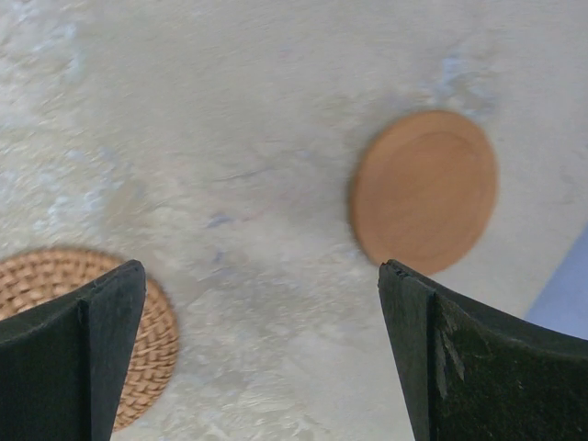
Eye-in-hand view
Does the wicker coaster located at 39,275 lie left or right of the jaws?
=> left
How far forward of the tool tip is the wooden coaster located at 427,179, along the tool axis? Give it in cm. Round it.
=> 7 centimetres
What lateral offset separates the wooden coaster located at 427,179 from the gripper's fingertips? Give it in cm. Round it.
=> right: 9 centimetres
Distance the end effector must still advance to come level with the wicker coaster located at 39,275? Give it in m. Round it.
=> 0.01 metres
